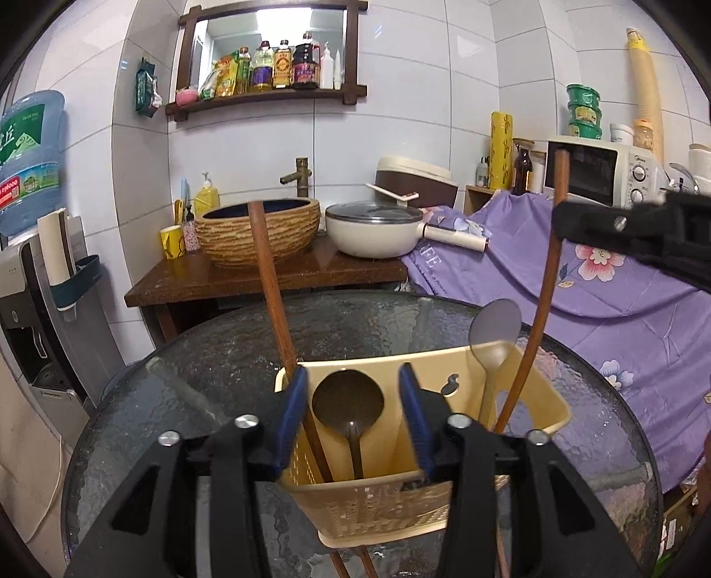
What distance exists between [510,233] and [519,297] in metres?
0.293

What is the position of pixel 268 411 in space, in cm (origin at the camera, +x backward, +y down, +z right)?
(-8.5, 3.8, -2.9)

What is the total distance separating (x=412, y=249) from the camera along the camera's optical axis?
76.2 cm

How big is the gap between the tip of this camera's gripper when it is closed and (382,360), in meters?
0.022

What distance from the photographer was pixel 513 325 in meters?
0.138

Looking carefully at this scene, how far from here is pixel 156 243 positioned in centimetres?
75.6

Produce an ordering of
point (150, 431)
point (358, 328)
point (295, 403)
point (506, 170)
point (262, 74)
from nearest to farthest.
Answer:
point (295, 403) < point (150, 431) < point (358, 328) < point (262, 74) < point (506, 170)

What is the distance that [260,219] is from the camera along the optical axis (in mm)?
114

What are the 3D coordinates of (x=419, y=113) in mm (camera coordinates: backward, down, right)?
(-937, -793, 277)

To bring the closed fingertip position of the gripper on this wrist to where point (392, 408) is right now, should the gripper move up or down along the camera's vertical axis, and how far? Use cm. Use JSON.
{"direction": "down", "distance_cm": 3.3}

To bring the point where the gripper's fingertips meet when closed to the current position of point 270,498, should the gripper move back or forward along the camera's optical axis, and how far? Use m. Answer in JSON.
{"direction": "forward", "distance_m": 0.064}

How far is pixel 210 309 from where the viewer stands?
36.61 inches

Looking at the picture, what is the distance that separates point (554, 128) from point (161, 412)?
141.3 centimetres

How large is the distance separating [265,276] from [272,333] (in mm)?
338

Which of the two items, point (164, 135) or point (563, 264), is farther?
point (164, 135)

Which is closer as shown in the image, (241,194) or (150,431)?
(150,431)

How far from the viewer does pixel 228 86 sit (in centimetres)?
66.3

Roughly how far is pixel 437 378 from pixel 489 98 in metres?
1.423

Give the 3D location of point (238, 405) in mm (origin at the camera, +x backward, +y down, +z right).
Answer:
(-296, 130, -142)

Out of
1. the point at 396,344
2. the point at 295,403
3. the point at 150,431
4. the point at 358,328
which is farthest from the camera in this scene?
the point at 358,328

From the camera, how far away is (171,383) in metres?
0.314

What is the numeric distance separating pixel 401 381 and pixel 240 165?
3.484 ft

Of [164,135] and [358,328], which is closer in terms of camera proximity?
[358,328]

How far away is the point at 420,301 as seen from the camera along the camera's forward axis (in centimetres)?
54.3

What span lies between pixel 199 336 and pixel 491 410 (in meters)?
0.450

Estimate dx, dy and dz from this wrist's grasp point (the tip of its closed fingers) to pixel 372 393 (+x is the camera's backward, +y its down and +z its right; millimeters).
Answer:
(-4, 13, 10)

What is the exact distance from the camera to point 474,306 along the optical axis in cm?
51.9
